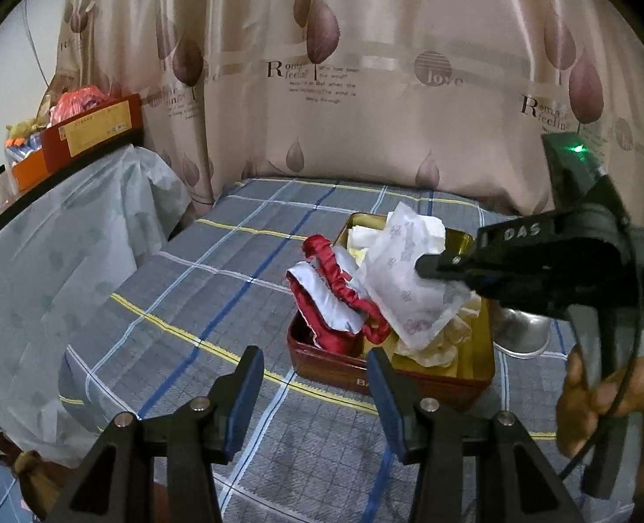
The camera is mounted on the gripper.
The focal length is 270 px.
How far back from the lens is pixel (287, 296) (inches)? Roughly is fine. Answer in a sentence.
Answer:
The z-distance from the camera to pixel (287, 296) is 12in.
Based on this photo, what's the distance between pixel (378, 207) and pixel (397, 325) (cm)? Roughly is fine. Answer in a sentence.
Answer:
Measured point to point, pixel (378, 207) and pixel (397, 325) are 32cm apart.
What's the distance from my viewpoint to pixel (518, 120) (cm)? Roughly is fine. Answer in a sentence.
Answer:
Pixel (518, 120) has a depth from the camera of 37cm.
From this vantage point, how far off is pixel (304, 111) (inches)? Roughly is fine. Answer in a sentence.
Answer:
In camera coordinates, pixel (304, 111) has a depth of 20in.
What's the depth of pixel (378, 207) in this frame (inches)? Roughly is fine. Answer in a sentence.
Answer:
The camera is separated from pixel (378, 207) by 19in.
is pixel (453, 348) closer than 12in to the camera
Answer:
Yes
